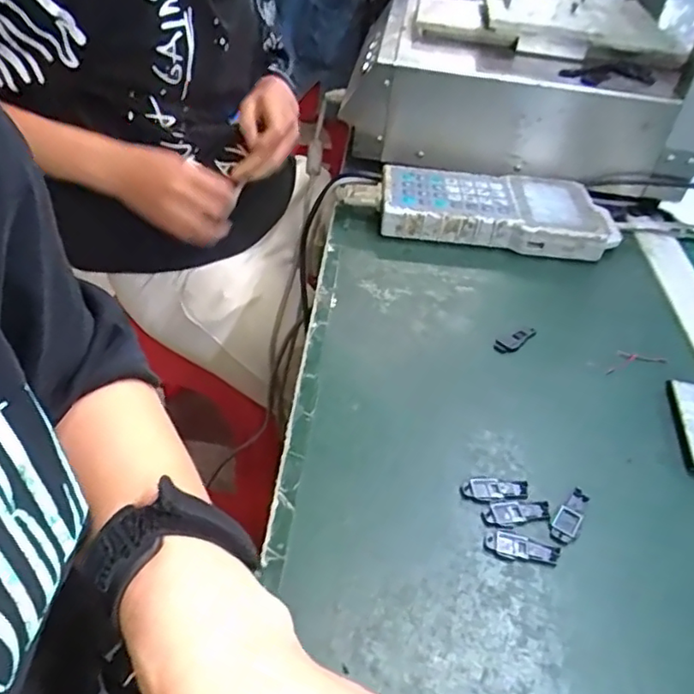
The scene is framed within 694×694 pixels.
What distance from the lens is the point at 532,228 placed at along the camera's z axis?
0.544 meters

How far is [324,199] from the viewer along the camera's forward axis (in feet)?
2.020

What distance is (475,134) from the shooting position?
0.631 m

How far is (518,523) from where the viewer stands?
35.2cm

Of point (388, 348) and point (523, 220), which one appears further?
point (523, 220)

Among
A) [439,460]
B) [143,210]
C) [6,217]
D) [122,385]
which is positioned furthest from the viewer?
[143,210]

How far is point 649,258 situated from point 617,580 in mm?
375

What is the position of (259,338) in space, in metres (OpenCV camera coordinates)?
(-0.113, -0.010, 0.799)

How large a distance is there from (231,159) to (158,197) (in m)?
0.164

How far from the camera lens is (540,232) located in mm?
546

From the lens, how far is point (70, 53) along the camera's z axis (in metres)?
0.627

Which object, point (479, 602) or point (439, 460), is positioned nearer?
point (479, 602)

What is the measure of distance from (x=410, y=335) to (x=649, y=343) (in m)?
0.184

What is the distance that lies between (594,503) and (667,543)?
0.043m

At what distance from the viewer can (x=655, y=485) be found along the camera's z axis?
38.7 cm

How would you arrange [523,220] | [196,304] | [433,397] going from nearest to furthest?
[433,397] < [523,220] < [196,304]

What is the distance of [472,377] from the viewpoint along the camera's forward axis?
444 millimetres

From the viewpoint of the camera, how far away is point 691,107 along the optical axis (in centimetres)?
57.4

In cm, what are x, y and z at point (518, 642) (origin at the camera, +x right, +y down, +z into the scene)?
(8.4, 14.4, 30.3)

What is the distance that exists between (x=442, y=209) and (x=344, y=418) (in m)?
0.243

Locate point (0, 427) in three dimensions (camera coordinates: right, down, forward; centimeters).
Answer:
(-11.2, 2.6, 20.1)

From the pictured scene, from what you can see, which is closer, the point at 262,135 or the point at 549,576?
the point at 549,576

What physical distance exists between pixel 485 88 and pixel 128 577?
0.524 m
